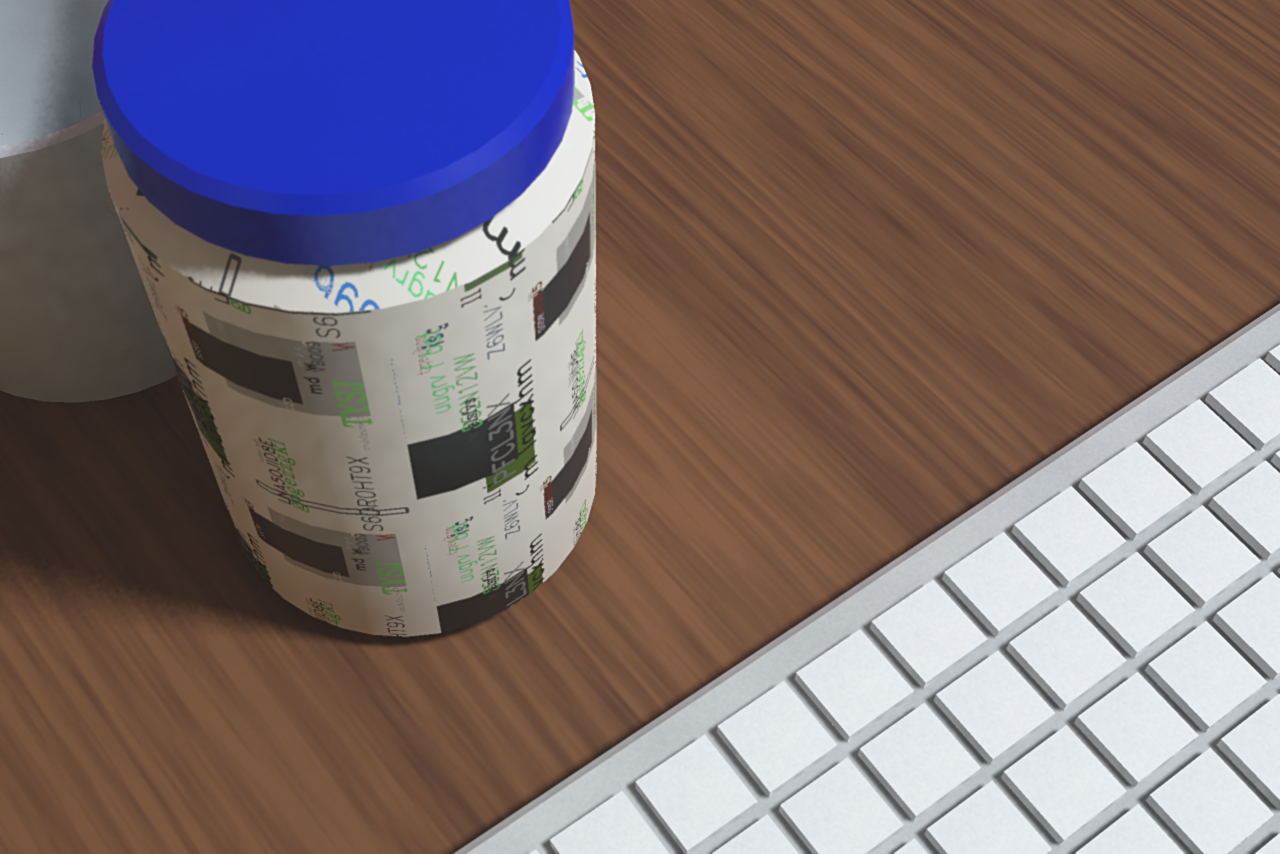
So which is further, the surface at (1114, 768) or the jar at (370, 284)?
The surface at (1114, 768).
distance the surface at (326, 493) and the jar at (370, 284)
0.057 metres.
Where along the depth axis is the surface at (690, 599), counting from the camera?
0.343 metres.
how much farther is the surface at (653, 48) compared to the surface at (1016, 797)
0.127 metres.
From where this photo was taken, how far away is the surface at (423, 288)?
0.243 metres.
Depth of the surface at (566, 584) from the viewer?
0.345 metres.
